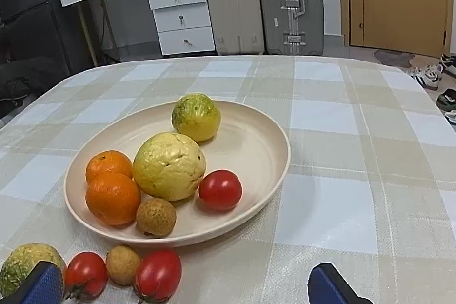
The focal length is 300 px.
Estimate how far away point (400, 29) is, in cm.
162.2
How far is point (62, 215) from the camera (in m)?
0.262
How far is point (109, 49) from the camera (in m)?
2.279
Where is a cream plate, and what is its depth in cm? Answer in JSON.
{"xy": [251, 147], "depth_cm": 28.0}
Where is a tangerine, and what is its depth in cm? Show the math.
Position in the image: (113, 197)
Opposite edges: (104, 222), (121, 174)
Span in pixels = sqrt((121 - 104)**2 + (222 - 174)**2) = 51 px
Real span ~ 3.9 cm
Distance = focal length * real span / span in pixels = 300 * 3.9 / 51 = 22.9 cm
